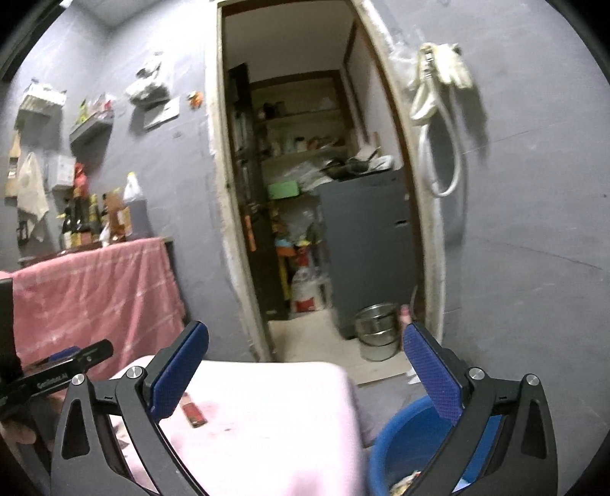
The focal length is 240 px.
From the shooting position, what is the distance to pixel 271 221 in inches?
65.55

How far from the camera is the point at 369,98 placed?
4.602 ft

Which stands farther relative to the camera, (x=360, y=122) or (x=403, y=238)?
(x=360, y=122)

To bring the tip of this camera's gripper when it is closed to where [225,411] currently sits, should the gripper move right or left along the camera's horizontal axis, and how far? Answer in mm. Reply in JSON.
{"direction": "left", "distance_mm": 107}

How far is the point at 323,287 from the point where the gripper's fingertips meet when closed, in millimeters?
1641

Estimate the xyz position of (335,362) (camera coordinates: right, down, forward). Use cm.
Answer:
(16.4, 53.5, 107.3)

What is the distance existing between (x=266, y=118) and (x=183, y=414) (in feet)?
7.31

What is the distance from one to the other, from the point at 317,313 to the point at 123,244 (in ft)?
4.59

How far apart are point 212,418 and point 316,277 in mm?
1512

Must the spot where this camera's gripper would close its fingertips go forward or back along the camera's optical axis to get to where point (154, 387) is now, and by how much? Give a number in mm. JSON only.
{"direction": "back", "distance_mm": 70}

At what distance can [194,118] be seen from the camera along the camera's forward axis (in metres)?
0.70

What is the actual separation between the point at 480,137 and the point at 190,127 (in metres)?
0.98

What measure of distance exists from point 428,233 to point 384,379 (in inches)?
24.96

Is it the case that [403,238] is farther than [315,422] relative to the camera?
Yes

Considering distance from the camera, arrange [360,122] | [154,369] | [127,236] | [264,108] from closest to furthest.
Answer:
[154,369]
[127,236]
[360,122]
[264,108]

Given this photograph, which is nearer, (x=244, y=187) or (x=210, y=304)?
(x=210, y=304)

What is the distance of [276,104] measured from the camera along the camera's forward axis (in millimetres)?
1871

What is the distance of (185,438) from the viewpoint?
19.8 cm

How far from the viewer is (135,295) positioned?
511mm

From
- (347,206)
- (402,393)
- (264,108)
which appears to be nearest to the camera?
(402,393)

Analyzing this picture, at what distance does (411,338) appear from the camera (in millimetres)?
100

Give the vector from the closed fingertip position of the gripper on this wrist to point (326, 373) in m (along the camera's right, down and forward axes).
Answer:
(0.035, 0.145, 0.194)

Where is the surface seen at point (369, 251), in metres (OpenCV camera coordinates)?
(0.336, -0.015, 1.153)

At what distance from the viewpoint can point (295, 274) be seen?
1751 millimetres

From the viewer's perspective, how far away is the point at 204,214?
29.80 inches

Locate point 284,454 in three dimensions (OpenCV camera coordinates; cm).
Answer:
(-2.0, 21.2, 18.1)

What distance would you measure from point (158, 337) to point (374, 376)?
86.7 centimetres
